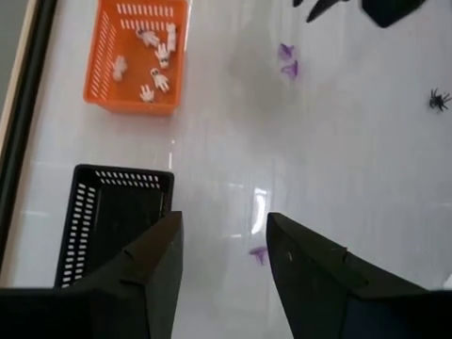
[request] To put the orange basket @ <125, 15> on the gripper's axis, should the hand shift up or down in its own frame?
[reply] It's up in the gripper's frame.
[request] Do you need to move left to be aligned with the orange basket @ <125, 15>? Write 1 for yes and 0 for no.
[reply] 1
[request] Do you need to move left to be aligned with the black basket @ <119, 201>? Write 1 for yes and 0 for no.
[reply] 1
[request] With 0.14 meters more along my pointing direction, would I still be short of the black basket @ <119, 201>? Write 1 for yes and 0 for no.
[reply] 1
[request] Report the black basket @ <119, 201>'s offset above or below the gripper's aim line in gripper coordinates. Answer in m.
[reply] Move the gripper 0.110 meters down.
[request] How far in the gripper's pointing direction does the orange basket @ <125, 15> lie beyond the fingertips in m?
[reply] 0.365 meters or so.
